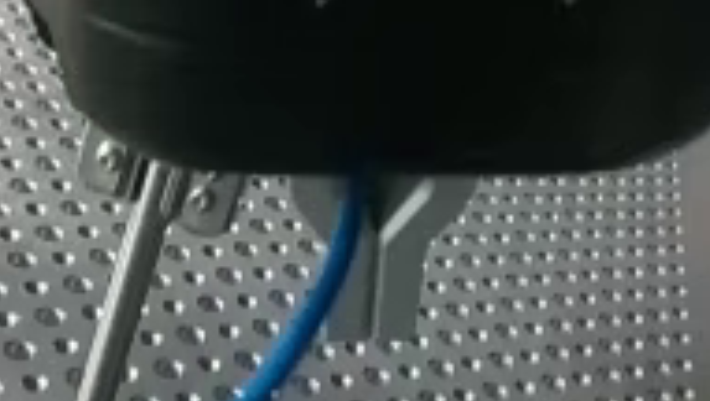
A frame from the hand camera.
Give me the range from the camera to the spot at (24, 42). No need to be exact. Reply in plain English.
Measured from the camera, the spot at (24, 42) is 19 inches away.
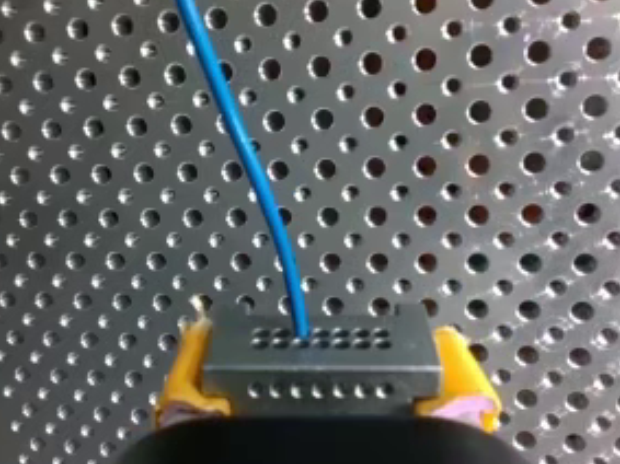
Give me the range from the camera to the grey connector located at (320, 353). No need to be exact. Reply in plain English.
Measured from the camera, the grey connector located at (320, 353) is 4 inches away.
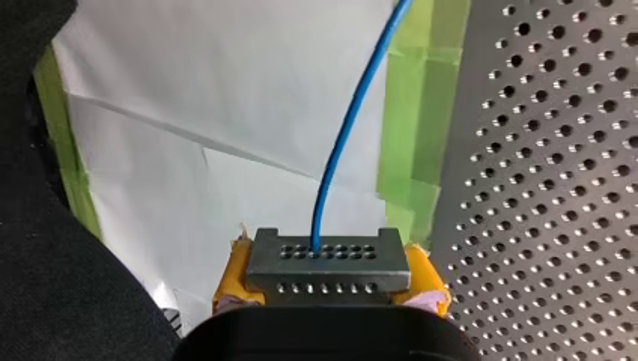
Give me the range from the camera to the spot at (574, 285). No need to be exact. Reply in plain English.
Measured from the camera, the spot at (574, 285) is 13 inches away.
